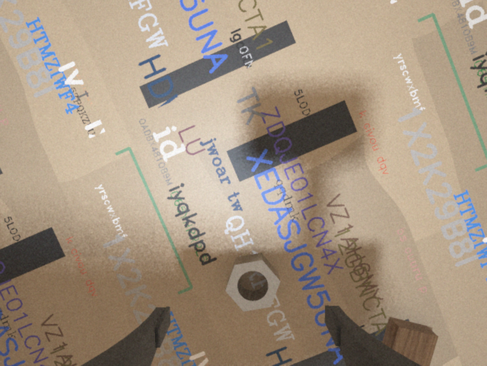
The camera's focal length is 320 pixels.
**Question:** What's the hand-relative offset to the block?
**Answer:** right: 0.110 m, down: 0.049 m and forward: 0.058 m

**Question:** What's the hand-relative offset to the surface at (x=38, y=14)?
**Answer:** left: 0.143 m, up: 0.170 m and forward: 0.081 m

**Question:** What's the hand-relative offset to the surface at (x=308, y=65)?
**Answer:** right: 0.042 m, up: 0.135 m and forward: 0.078 m

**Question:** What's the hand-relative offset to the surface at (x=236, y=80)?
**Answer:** left: 0.007 m, up: 0.126 m and forward: 0.078 m

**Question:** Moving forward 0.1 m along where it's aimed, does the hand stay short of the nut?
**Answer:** nope

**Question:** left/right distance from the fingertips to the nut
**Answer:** right: 0.008 m

